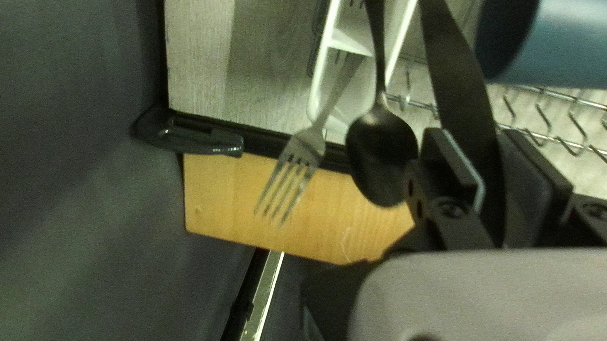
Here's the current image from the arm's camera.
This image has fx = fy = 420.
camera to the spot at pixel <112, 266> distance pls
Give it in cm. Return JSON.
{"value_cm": 35.4}
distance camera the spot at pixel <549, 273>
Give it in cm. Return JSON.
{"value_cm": 7.7}
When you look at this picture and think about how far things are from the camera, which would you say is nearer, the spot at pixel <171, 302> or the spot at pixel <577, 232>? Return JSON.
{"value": "spot at pixel <577, 232>"}
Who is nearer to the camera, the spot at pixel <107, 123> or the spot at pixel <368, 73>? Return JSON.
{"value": "spot at pixel <368, 73>"}
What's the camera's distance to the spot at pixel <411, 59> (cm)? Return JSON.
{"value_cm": 33.6}
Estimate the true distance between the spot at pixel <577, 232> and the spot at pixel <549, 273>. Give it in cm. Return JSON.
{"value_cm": 4.3}
